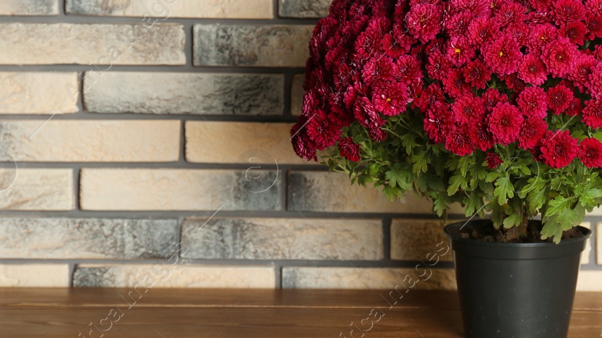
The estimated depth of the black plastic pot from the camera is 3.5 feet.
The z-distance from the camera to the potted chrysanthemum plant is 3.1 feet.
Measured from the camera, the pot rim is 3.5 feet away.
